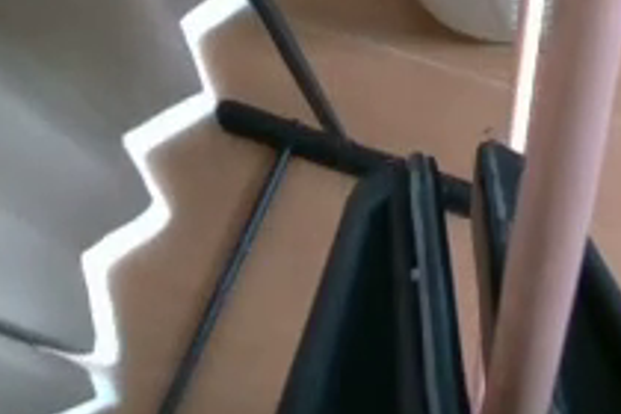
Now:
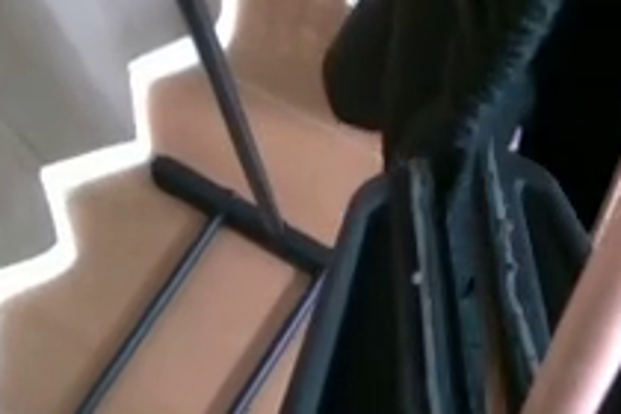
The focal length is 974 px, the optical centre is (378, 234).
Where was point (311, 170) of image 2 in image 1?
[366, 87]
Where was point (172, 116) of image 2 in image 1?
[230, 61]
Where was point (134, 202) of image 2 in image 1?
[209, 150]
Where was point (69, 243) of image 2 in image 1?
[160, 201]
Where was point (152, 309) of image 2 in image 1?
[245, 249]
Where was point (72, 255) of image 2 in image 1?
[165, 212]
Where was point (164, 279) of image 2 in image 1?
[251, 220]
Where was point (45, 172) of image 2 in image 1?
[128, 139]
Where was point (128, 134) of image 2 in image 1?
[194, 87]
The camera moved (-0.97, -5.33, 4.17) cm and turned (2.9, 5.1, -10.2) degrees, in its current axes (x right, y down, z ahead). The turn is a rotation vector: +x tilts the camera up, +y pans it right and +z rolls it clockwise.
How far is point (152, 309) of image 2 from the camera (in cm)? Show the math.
Match in image 1: (245, 249)
Lens distortion: small
Corrected for the turn = (245, 249) rotated by (-2.9, -5.1, 10.2) degrees = (151, 267)
Parallax in y = 267 - 309 = -42 px
Pixels from centre = 267 - 234 = 33 px
Depth = (focal length × move down - pixels from centre × move ahead) / parallax = (974 × (-5.33) - 33 × 4.17) / (-42) = (-5191.42 - 137.61) / (-42) = -5329.03 / (-42) = 126.9 cm
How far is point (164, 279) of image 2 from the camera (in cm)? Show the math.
Match in image 1: (251, 220)
Lens distortion: small
Corrected for the turn = (251, 220) rotated by (-2.9, -5.1, 10.2) degrees = (162, 239)
Parallax in y = 239 - 279 = -40 px
Pixels from centre = 239 - 234 = 5 px
Depth = (focal length × move down - pixels from centre × move ahead) / parallax = (974 × (-5.33) - 5 × 4.17) / (-40) = (-5191.42 - 20.85) / (-40) = -5212.27 / (-40) = 130.3 cm
